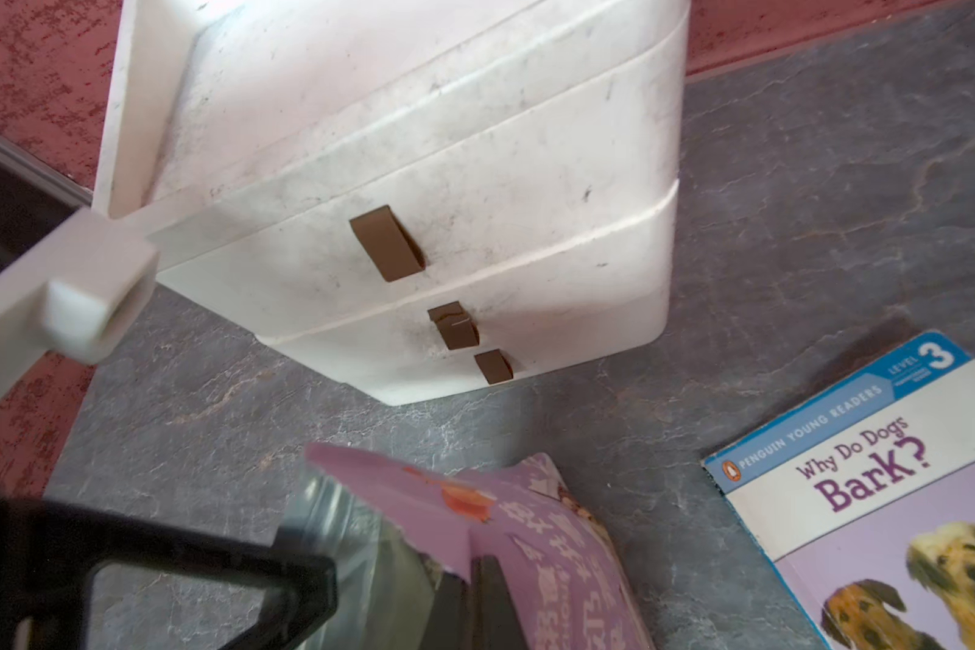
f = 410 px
[request] If we only count the gripper's forward direction, how far is the white foam drawer box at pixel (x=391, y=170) from the fingertips?
[reply] 0.111 m.
[request] How far forward, along the gripper's axis, is the book from the tips of the jaws?
[reply] About 0.115 m along the axis.
[request] Does the extended centerline of the gripper come within 0.043 m of the white foam drawer box?
[reply] no
[request] Is the book on the gripper's right or left side?
[reply] Going by the photo, right.
